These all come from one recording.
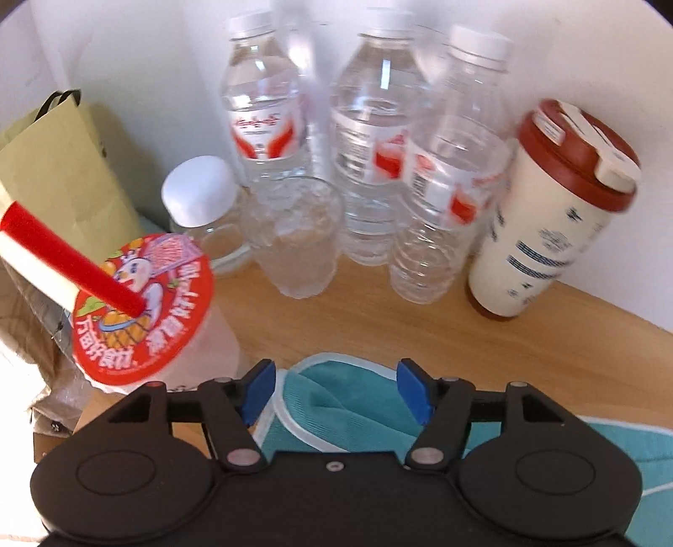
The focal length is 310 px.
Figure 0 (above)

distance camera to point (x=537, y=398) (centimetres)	7.7
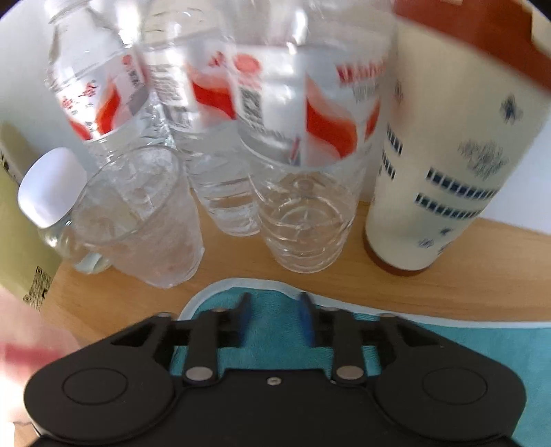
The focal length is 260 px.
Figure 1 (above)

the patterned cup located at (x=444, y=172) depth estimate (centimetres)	9.1
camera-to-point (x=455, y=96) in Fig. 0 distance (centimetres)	12.7
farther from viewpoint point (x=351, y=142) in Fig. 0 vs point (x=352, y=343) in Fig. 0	point (x=352, y=343) in Fig. 0
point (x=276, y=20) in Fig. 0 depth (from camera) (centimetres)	17.4
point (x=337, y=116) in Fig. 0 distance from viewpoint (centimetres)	17.7
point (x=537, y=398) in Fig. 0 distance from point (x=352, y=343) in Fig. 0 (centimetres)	18.9
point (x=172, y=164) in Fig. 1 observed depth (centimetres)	15.5
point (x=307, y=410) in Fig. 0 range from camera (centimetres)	22.9
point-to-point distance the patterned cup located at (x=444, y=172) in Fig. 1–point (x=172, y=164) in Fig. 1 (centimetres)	15.6
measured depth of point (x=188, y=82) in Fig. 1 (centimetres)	10.1
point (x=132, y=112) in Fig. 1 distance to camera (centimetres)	14.7
